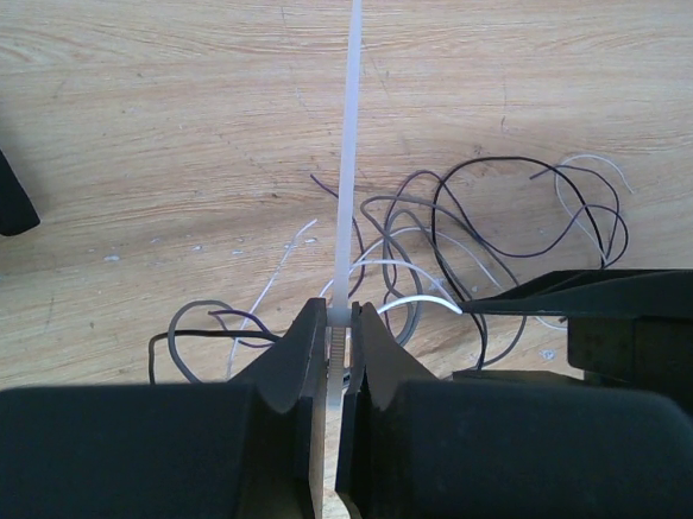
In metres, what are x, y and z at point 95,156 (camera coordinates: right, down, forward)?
(-0.164, -0.068, 0.300)

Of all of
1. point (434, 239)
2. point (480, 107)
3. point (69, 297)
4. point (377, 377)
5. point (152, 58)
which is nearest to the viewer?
point (377, 377)

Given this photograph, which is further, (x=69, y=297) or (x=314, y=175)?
(x=314, y=175)

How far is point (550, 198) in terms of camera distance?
1.403 feet

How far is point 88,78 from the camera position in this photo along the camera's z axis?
308 millimetres

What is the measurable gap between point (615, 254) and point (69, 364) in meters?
0.46

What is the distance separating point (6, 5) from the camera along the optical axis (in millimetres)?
300

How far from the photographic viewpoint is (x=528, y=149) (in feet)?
1.41

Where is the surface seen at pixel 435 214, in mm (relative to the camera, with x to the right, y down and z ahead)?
(73, -37, 382)

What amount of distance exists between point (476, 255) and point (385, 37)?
0.668 ft

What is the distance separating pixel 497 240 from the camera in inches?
15.65

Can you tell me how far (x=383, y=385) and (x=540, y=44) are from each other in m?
0.49

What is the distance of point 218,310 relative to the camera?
307 millimetres

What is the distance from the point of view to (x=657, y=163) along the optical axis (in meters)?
0.49

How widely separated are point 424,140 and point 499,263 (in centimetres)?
12.1

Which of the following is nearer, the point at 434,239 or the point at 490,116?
the point at 434,239

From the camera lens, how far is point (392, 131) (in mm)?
384

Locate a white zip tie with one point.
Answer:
(348, 152)
